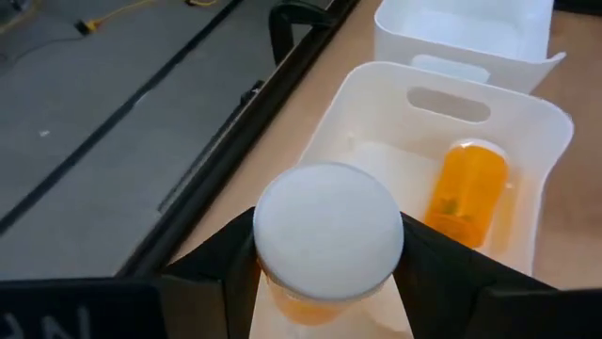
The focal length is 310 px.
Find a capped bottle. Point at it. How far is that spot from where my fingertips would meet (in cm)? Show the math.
Where the fingertips would meet: at (332, 226), depth ≈ 11.0 cm
Capped bottle: at (326, 235), depth ≈ 8.6 cm
Forward = object depth − fingertip depth = 8.6 − 11.0 = -2.4 cm
Right of the fingertips ≈ -0.4 cm
Down from the fingertips ≈ -0.1 cm
Straight-line distance = √(forward² + right² + down²) = √((-2.4)² + (-0.4)² + (-0.1)²) = 2.4 cm
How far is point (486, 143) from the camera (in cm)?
21.2
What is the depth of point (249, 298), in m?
0.08
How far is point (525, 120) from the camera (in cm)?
19.5
